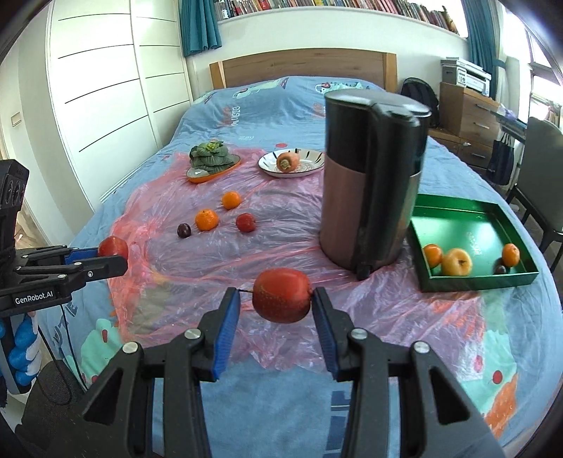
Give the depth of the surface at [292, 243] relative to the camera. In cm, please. 36.0 centimetres
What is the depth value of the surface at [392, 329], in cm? 21.3 centimetres
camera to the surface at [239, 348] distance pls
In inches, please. 9.2 inches
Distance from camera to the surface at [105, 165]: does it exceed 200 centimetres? no
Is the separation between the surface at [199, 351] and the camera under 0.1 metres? yes
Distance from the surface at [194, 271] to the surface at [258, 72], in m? 1.773 metres
